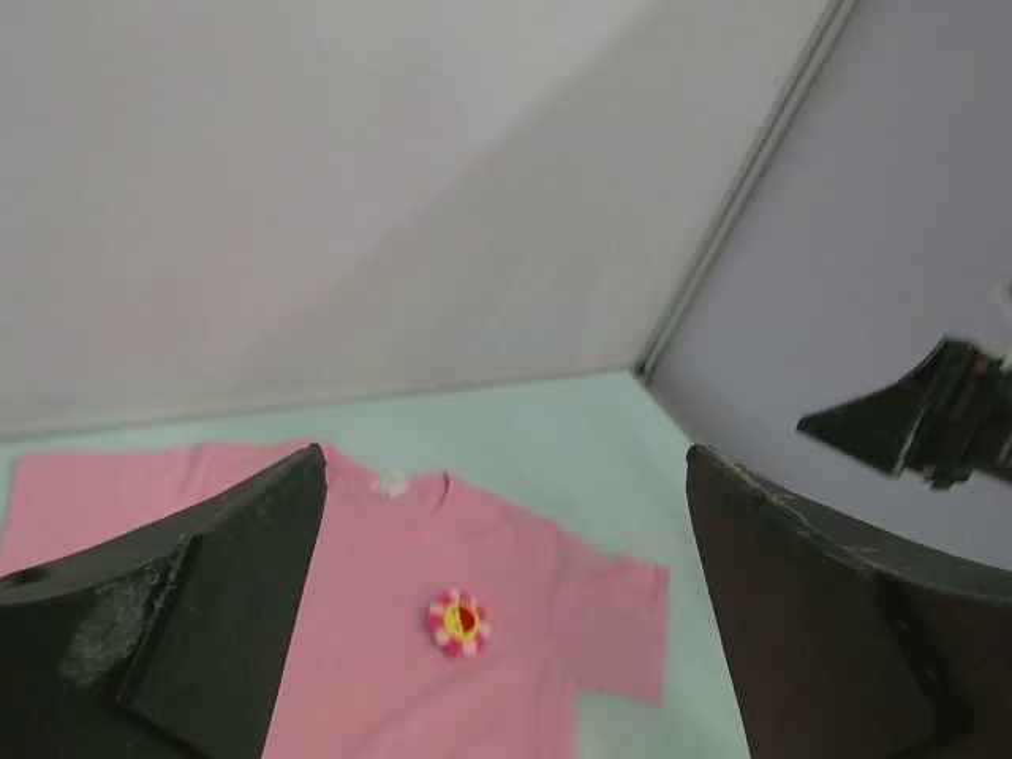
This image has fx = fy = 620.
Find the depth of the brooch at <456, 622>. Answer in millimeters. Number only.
642
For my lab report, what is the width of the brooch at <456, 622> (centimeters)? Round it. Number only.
7
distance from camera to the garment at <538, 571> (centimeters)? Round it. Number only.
74
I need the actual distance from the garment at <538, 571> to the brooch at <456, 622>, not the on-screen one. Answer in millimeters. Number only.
134
